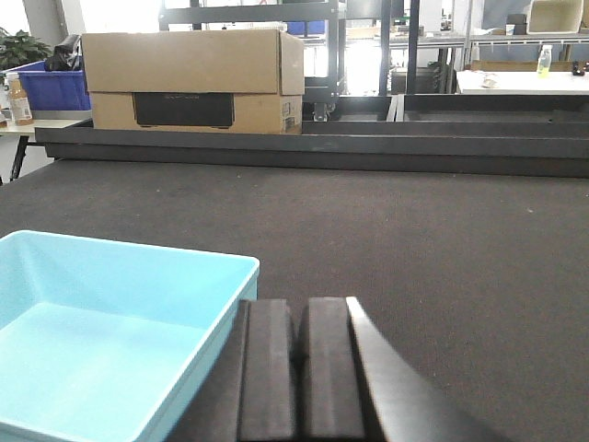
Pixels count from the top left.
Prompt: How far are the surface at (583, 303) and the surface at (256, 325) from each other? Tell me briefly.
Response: About 57.7 cm.

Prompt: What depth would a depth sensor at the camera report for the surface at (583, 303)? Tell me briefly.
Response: The surface at (583, 303) sits about 54.9 cm away.

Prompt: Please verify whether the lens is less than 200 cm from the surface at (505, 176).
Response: yes

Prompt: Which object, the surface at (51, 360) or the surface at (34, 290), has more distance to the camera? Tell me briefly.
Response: The farther one is the surface at (34, 290).

